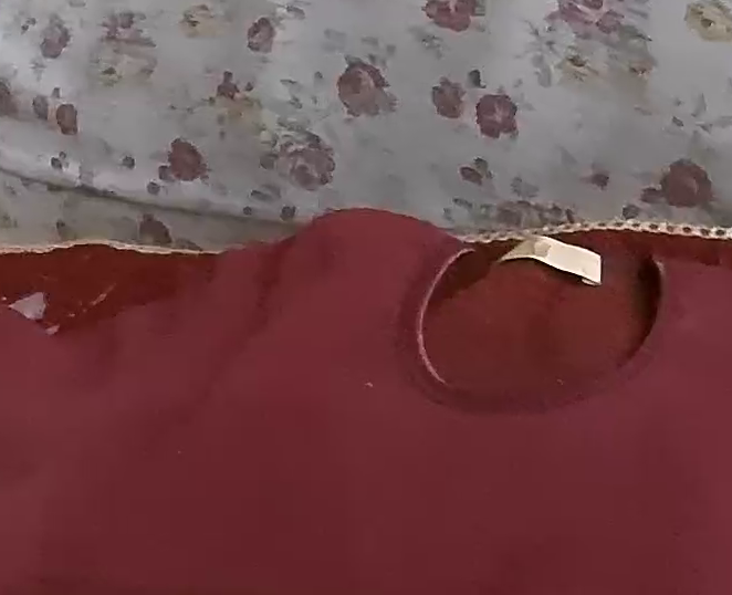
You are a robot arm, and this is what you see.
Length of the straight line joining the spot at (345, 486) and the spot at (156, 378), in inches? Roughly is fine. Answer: 4
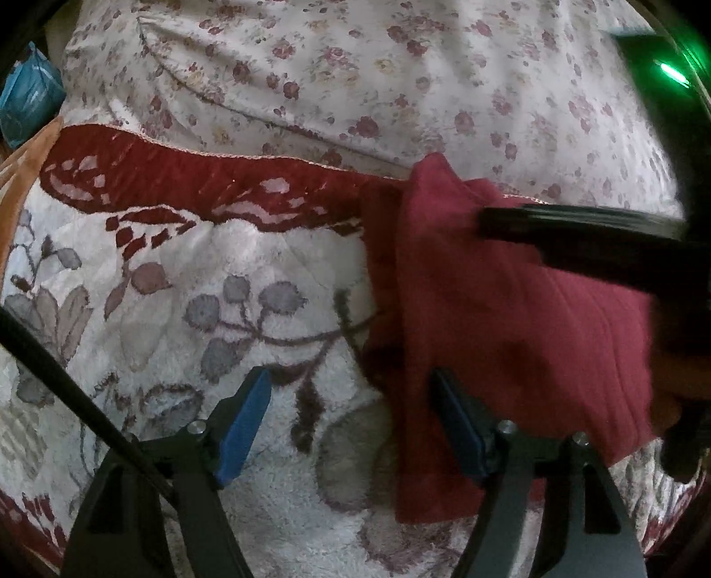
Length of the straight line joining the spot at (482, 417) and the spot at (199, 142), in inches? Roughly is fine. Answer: 15
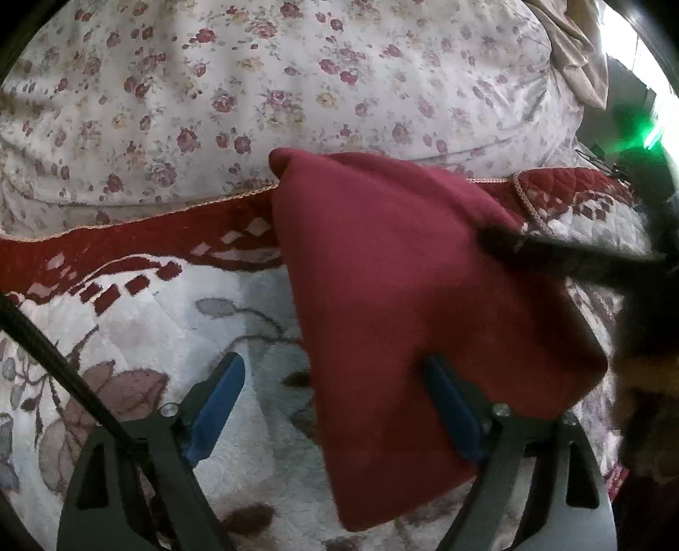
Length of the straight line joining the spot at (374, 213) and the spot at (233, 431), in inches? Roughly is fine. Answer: 6
